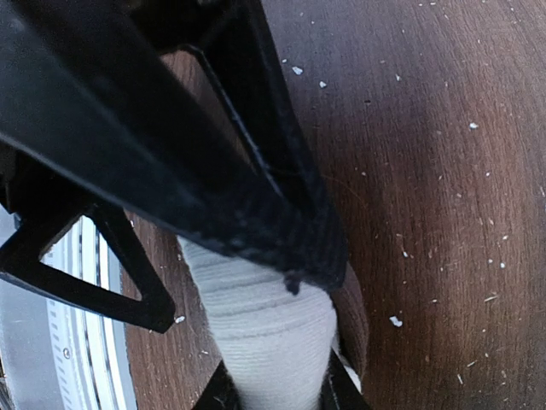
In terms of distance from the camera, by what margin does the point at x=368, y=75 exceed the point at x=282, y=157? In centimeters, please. 4.1
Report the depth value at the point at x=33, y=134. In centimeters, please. 2.3
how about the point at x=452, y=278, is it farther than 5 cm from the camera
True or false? true
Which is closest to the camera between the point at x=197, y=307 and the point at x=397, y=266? point at x=397, y=266
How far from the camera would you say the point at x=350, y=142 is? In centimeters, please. 10.1
